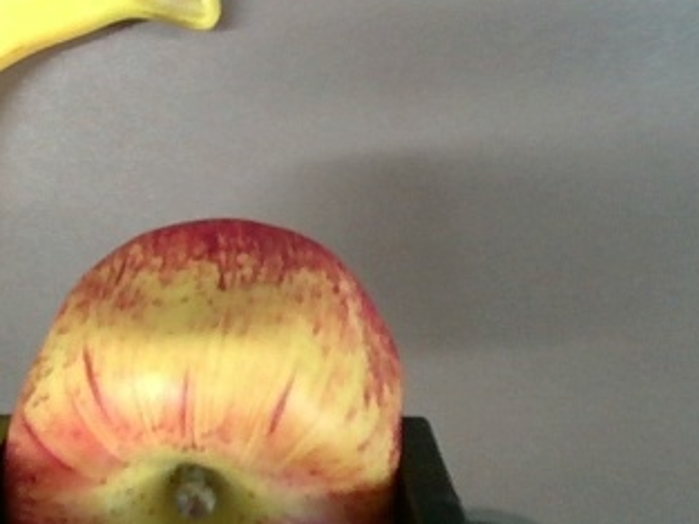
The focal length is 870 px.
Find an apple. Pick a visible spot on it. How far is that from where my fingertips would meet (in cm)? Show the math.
Where the fingertips would meet: pixel (203, 483), depth ≈ 16.4 cm
Apple: pixel (202, 440), depth ≈ 12.4 cm
Ahead = object depth - fingertip depth = 12.4 - 16.4 = -4.0 cm
Right of the fingertips ≈ 0.2 cm
Down from the fingertips ≈ -2.2 cm
Total distance = sqrt(ahead^2 + right^2 + down^2) = sqrt((-4.0)^2 + 0.2^2 + (-2.2)^2) = 4.6 cm
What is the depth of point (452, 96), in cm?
29.3
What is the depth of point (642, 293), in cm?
29.8
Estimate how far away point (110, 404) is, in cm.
12.5
